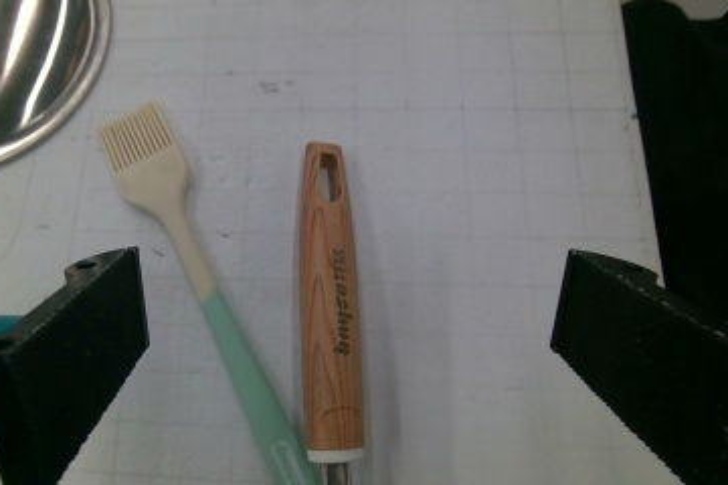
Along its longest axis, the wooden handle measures 4.6 inches.
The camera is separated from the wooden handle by 6.5 inches.
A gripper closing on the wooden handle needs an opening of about 0.8 inches.
